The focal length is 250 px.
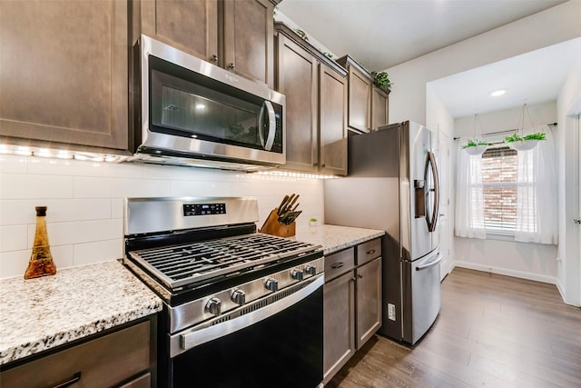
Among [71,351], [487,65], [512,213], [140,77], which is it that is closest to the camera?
[71,351]

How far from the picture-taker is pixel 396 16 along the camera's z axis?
230 cm

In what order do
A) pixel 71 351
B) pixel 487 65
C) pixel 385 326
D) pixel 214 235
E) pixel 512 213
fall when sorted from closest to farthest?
pixel 71 351
pixel 214 235
pixel 385 326
pixel 487 65
pixel 512 213

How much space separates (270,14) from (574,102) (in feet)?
10.5

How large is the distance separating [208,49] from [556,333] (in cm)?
355

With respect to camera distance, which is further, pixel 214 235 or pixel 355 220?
pixel 355 220

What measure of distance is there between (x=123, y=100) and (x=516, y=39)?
3.37m

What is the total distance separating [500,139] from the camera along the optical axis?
3.90m

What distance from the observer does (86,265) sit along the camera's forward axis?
1.14m

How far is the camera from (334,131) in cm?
221

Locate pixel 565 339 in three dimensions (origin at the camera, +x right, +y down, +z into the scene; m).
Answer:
(2.36, 1.25, 2.11)

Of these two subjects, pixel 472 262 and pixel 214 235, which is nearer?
pixel 214 235

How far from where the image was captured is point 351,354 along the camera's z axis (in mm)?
1715

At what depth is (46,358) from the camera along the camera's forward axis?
1.94 ft

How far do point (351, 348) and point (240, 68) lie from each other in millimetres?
1953

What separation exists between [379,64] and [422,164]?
5.75ft

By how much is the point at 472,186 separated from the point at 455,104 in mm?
1438

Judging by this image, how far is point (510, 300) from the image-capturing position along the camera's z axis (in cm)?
291

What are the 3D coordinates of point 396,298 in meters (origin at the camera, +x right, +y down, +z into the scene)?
(0.87, 0.86, 2.03)

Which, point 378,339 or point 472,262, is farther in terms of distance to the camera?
point 472,262

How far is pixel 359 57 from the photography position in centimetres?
302

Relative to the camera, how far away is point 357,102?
2533 mm

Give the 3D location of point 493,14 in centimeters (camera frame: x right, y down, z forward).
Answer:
(187, -166, 227)
